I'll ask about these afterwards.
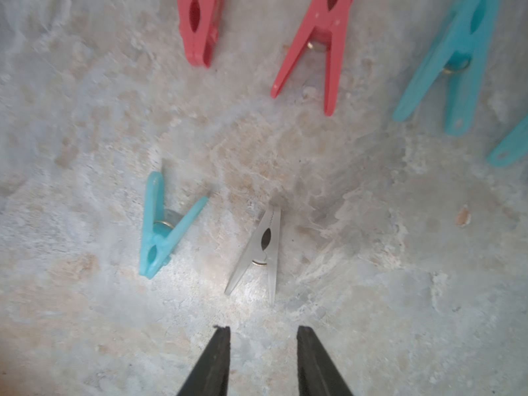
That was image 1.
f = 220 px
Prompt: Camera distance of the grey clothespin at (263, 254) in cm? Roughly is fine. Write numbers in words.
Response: Thirteen centimetres

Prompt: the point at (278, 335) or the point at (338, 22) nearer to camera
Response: The point at (338, 22)

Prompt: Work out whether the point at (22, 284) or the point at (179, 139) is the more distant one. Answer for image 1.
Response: The point at (22, 284)

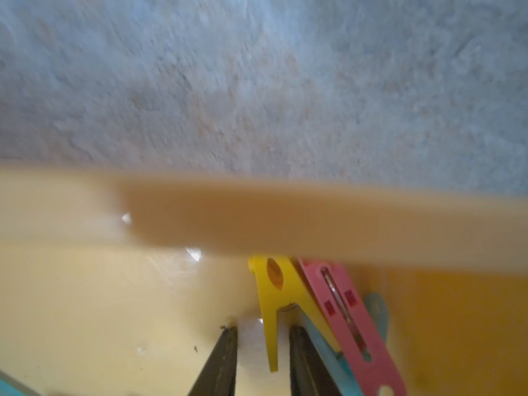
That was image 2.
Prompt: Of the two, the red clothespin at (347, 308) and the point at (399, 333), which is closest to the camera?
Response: The red clothespin at (347, 308)

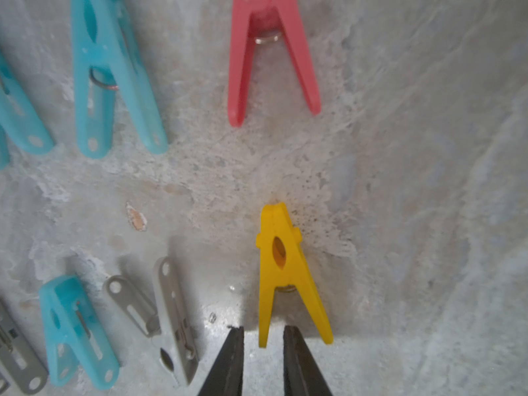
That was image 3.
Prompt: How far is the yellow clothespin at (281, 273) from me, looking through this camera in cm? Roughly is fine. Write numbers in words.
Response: Eight centimetres

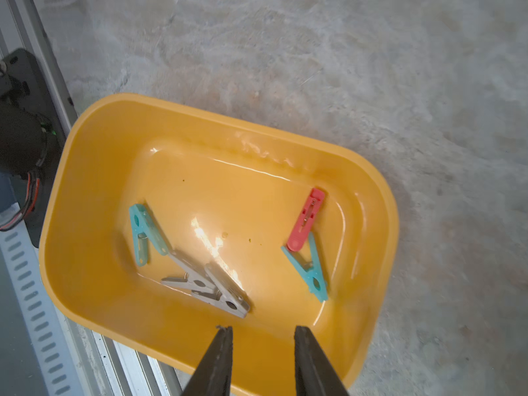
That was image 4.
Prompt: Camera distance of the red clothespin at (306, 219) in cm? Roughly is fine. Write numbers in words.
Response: Twenty centimetres

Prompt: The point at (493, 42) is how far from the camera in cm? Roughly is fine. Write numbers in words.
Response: Twenty centimetres

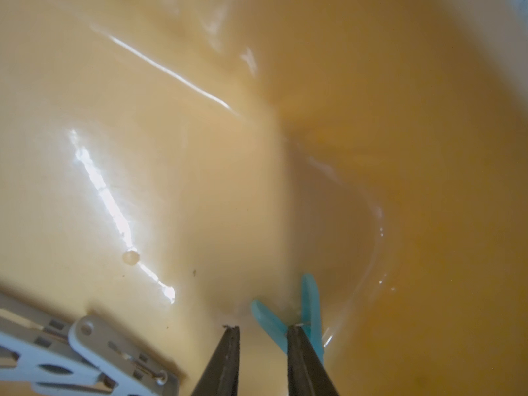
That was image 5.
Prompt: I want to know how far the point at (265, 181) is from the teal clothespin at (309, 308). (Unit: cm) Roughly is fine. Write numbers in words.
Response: Six centimetres

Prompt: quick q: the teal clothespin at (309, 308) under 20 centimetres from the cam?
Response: Yep

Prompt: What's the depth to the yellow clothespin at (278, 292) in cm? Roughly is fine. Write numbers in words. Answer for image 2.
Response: Eight centimetres

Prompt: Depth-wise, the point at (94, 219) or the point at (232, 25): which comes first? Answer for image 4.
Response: The point at (94, 219)

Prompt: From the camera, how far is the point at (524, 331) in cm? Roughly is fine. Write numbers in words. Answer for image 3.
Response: Eight centimetres

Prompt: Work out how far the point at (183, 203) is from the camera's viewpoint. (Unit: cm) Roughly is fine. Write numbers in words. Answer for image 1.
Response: Thirteen centimetres

